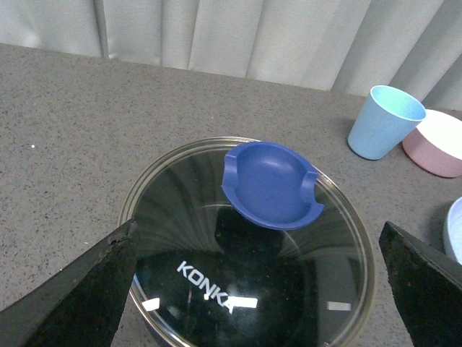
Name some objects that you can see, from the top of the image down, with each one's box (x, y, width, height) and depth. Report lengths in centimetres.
light blue cup: [348, 85, 78, 75]; 35.3 cm
pink bowl: [402, 110, 60, 68]; 43.2 cm
blue plastic bowl: [222, 142, 101, 88]; 16.7 cm
white bowl: [443, 197, 19, 67]; 32.7 cm

